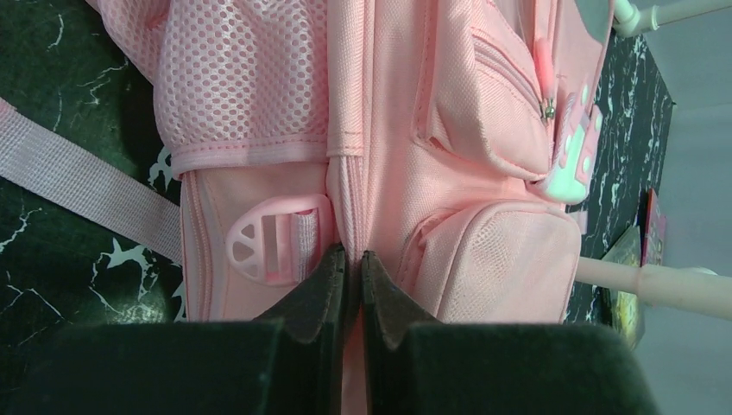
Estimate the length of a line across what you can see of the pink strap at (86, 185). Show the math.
Actual span ≈ 2.6 cm
Edge pixels: (71, 211), (101, 161)
Apparent span = √((101 - 71)² + (211 - 161)²) = 58 px
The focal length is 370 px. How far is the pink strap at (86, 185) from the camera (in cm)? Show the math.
Distance = focal length × actual span / apparent span = 370 × 2.6 / 58 = 16.6 cm
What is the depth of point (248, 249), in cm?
13.5
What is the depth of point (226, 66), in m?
0.133
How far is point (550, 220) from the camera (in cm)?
17.2
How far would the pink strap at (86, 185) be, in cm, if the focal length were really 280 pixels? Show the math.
Distance = focal length × actual span / apparent span = 280 × 2.6 / 58 = 12.6 cm
